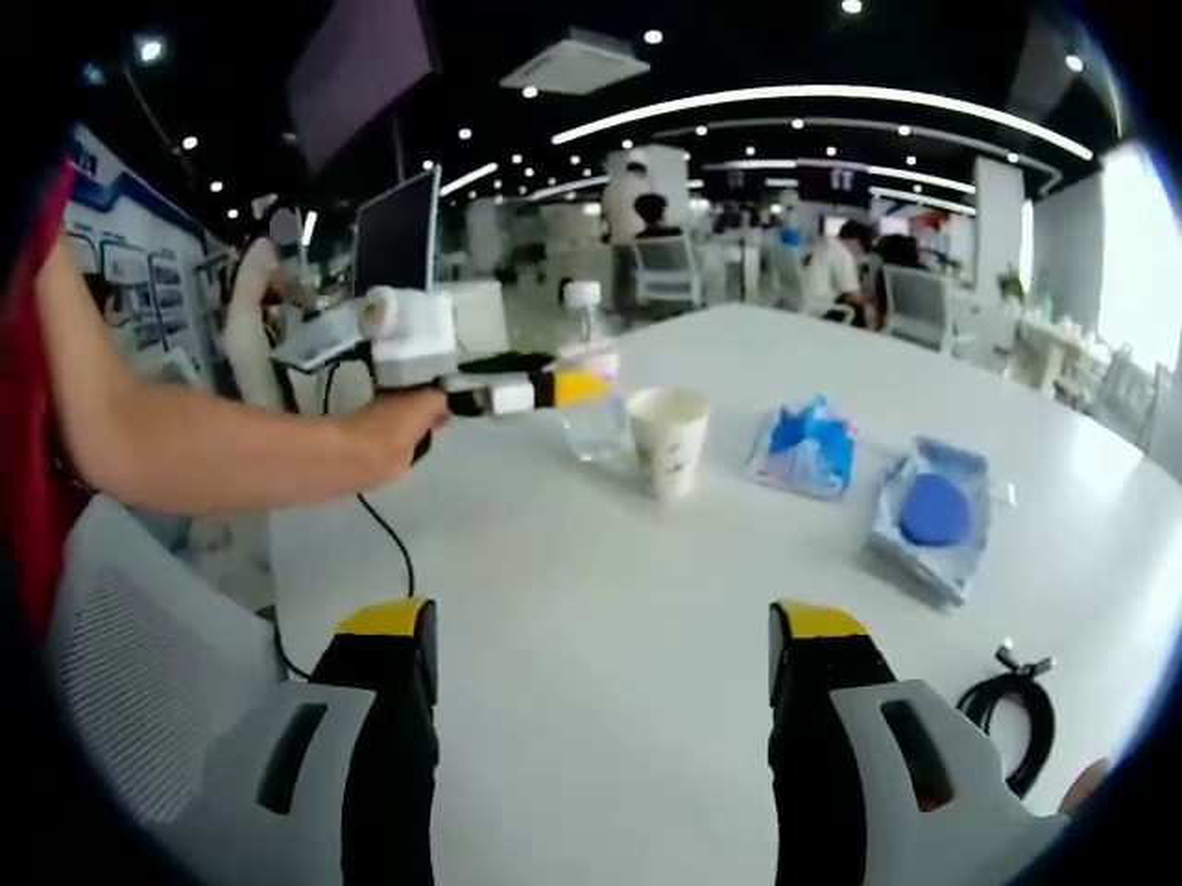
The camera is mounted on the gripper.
> Before I do anything, I need to know how wide the paper cup at (671, 432) is. Tell me briefly.
Probably around 0.057 m.
> What is the real-world size of the paper cup at (671, 432) at its longest? Tell me briefly.
It's 0.100 m long.
